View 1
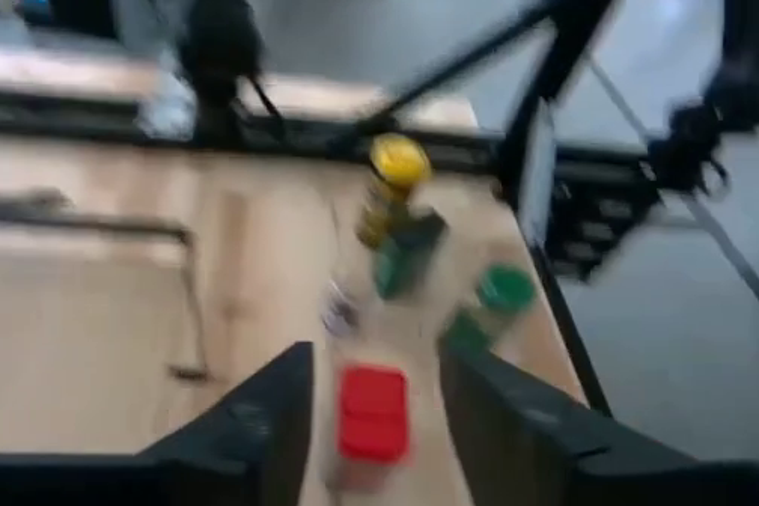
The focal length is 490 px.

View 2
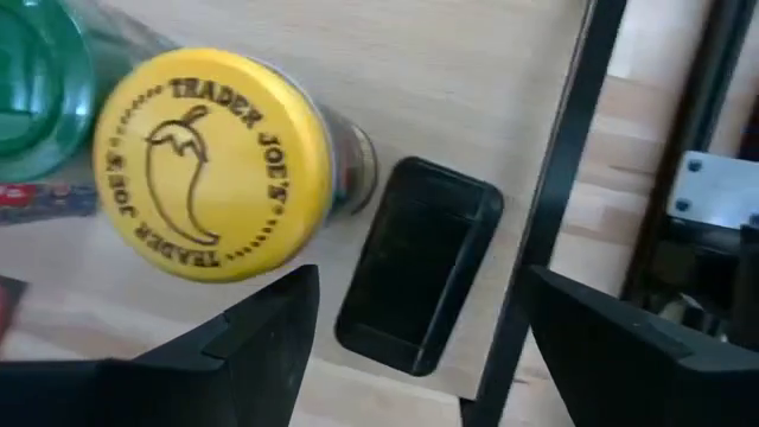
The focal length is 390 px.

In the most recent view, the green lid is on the left.
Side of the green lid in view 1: right.
